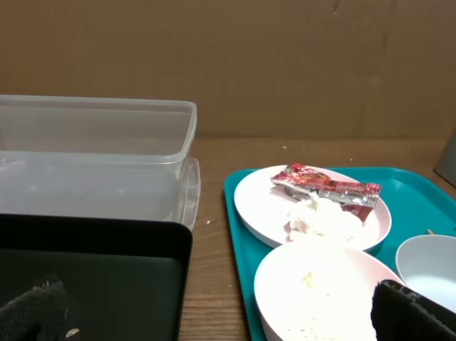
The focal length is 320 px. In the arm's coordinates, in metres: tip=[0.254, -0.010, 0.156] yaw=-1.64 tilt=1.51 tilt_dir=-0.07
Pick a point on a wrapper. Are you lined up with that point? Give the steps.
Wrapper: at (323, 185)
Where the gripper would land if lowered straight down: below the image
Offset right in the image ~ 0.138 m
Offset up in the image ~ 0.284 m
Image right, in the arm's axes = (cos(yaw), sin(yaw)) = (cos(-1.64), sin(-1.64)) = (-0.069, -0.998)
Image up, in the arm's axes = (-sin(yaw), cos(yaw)) = (0.998, -0.069)
Move = offset right * image right + offset up * image up = 0.138 * (-0.069, -0.998) + 0.284 * (0.998, -0.069) = (0.274, -0.157) m
Target = tip + move = (0.254, -0.010) + (0.274, -0.157) = (0.528, -0.167) m
Length of the move = sqrt(0.274**2 + (-0.157)**2) = 0.316 m
Lined up (within 0.02 m)? 0.316 >= 0.02, so no
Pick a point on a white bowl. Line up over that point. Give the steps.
White bowl: at (323, 298)
Where the gripper would land if lowered straight down: below the image
Offset right in the image ~ 0.099 m
Offset up in the image ~ 0.126 m
Image right, in the arm's axes = (cos(yaw), sin(yaw)) = (cos(-1.64), sin(-1.64)) = (-0.069, -0.998)
Image up, in the arm's axes = (-sin(yaw), cos(yaw)) = (0.998, -0.069)
Move = offset right * image right + offset up * image up = 0.099 * (-0.069, -0.998) + 0.126 * (0.998, -0.069) = (0.119, -0.107) m
Target = tip + move = (0.254, -0.010) + (0.119, -0.107) = (0.373, -0.117) m
Length of the move = sqrt(0.119**2 + (-0.107)**2) = 0.160 m
Lined up before moving (within 0.02 m)? 0.160 >= 0.02, so no
